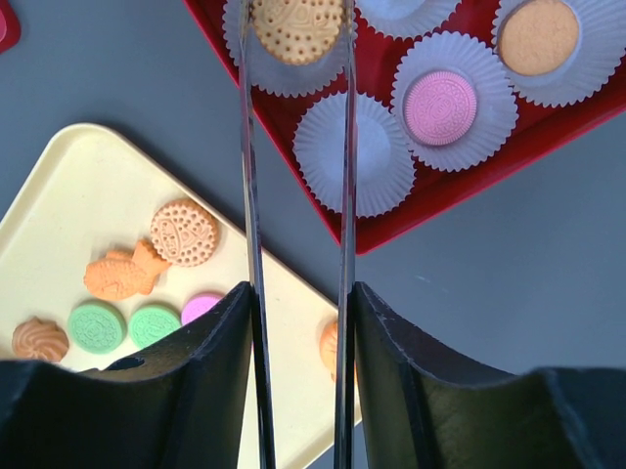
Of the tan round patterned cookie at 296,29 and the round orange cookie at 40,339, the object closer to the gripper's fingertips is the tan round patterned cookie.
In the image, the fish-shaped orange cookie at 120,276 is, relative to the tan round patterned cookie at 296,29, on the left.
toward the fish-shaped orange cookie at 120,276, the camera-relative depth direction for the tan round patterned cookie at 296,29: farther
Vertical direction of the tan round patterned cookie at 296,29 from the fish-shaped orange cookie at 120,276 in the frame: up
